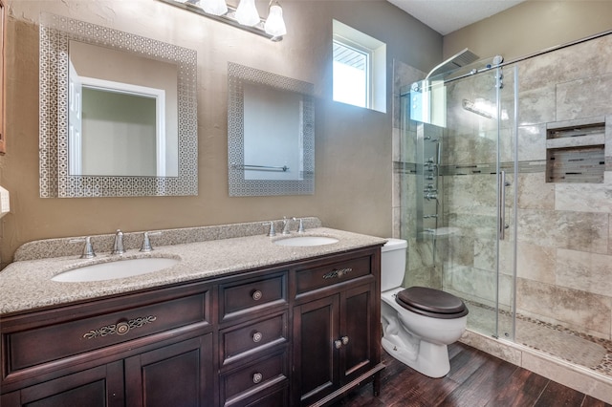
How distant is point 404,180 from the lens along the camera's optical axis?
253 cm

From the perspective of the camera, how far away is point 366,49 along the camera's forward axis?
7.89ft

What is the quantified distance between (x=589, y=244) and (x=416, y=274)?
1.24 meters

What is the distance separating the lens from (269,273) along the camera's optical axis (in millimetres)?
1143

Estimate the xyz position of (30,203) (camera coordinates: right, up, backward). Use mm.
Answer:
(-1080, -2, -1141)

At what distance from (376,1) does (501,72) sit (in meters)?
1.12

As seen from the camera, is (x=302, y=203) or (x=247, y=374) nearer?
(x=247, y=374)

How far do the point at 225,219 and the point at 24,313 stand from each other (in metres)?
0.93

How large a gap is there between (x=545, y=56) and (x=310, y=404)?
2.96 metres

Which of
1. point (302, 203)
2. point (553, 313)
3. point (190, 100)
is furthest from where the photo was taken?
point (553, 313)

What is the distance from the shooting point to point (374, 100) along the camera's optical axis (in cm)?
241

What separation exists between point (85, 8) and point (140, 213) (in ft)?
2.93

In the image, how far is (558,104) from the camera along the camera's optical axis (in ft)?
7.38

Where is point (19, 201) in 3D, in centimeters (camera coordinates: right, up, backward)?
(-111, 1, -112)

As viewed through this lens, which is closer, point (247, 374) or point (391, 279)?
point (247, 374)

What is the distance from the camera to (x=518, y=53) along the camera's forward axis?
244 cm

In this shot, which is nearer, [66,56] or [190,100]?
[66,56]

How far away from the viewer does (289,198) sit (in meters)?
1.85

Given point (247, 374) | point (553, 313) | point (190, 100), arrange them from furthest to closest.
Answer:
point (553, 313), point (190, 100), point (247, 374)

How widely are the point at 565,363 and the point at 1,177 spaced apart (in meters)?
2.91

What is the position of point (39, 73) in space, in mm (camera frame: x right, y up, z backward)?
(-1046, 513, -1145)

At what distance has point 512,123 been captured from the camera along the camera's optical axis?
239cm

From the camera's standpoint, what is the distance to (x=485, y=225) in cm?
247
